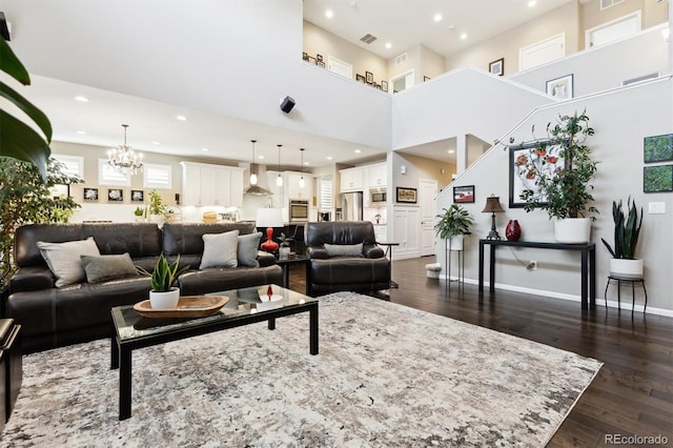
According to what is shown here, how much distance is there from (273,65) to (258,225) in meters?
3.01

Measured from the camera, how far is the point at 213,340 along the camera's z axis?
2650 millimetres

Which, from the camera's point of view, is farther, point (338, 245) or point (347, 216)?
point (347, 216)

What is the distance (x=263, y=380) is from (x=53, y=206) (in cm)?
304

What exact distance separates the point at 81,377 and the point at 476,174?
5.19m

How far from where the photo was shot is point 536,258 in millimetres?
4402

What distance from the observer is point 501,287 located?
186 inches

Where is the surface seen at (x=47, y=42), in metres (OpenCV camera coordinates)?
(-3.33, -2.09, 3.69)

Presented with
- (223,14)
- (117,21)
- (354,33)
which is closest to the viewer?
(117,21)

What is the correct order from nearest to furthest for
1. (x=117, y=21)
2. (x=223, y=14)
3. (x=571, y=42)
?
(x=117, y=21) → (x=223, y=14) → (x=571, y=42)

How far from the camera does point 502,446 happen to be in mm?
1467

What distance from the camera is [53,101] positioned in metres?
4.44

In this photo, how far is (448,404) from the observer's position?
5.86ft

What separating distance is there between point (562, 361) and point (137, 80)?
5.52 metres

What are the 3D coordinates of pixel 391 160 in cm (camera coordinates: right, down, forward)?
(128, -147, 742)

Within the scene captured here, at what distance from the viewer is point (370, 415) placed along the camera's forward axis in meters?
1.68

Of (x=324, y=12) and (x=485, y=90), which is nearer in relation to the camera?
(x=485, y=90)

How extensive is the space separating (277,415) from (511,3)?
891 centimetres

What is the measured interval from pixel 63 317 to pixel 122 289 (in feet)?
1.38

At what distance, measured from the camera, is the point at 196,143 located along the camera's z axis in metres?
6.90

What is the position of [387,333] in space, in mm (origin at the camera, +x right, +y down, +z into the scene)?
(448, 965, 2812)

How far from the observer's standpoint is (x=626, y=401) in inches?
72.4

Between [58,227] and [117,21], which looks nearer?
[58,227]
